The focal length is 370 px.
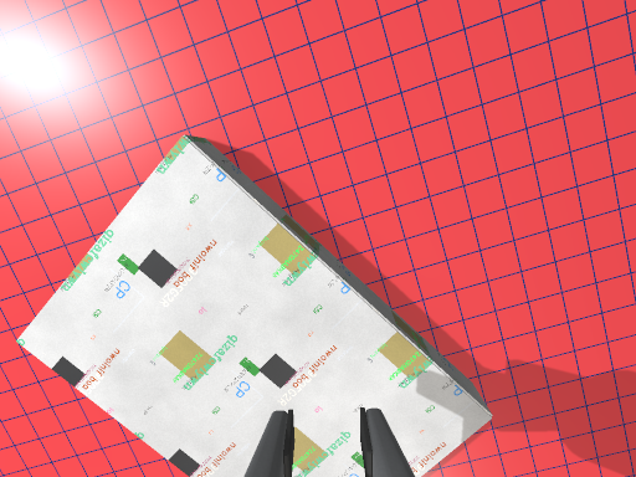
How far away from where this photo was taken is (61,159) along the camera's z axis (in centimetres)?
21.0

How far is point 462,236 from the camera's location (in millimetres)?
210

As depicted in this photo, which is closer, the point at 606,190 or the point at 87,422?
the point at 606,190

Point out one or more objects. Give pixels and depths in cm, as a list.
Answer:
- book (242, 333): 19.3 cm

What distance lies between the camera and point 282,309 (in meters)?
0.19

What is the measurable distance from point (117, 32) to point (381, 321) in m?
0.20

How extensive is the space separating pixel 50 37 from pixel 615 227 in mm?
320

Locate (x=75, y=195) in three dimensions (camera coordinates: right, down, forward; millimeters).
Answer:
(-139, -24, 214)

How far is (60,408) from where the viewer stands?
0.799 feet

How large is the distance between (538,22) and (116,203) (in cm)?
24.3

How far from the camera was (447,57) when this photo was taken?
0.19 metres

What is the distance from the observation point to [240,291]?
18.9 centimetres

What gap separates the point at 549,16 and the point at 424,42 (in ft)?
0.20

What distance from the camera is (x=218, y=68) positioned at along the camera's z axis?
19.7 cm

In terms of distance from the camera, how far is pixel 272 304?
190 mm

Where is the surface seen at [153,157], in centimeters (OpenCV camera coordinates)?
(-9.1, -4.5, 20.8)

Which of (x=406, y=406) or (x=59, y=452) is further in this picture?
(x=59, y=452)

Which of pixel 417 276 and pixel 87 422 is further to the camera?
pixel 87 422
